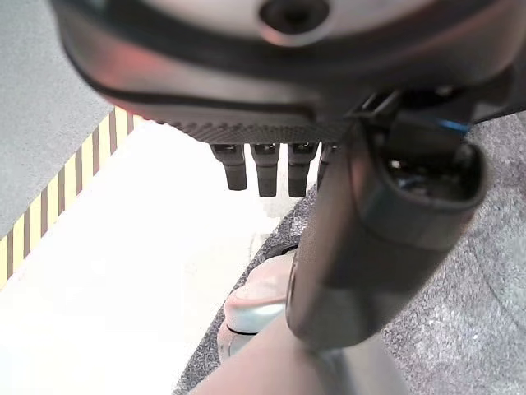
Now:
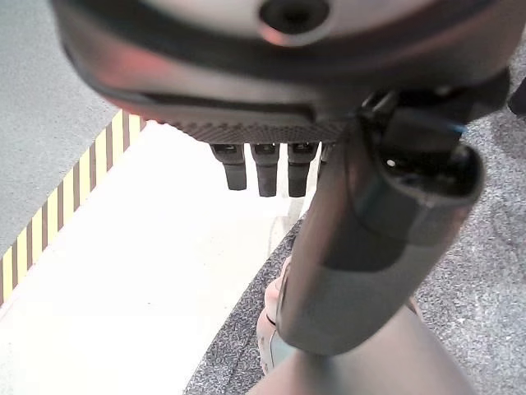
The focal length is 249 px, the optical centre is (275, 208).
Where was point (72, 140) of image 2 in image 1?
[41, 163]
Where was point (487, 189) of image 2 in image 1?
hidden
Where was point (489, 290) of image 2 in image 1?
[453, 291]
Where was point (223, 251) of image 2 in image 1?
[197, 268]
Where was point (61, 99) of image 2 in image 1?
[30, 122]
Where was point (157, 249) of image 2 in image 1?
[128, 270]
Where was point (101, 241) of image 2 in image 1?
[69, 265]
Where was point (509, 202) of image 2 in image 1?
hidden
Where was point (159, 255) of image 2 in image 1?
[130, 276]
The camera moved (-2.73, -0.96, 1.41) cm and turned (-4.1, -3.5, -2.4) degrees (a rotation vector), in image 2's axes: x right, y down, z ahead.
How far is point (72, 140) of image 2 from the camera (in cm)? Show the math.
Match in image 1: (41, 163)
Lens distortion: small
Without the rotation = (41, 163) rotated by (4.1, 3.5, 2.4) degrees = (67, 138)
Shift in x = 67 − 72 = -5 px, too small to triangulate
Depth ≈ 59.8 cm
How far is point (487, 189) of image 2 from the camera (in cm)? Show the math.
Match in image 1: hidden, so can't triangulate
Depth ≈ 47.7 cm
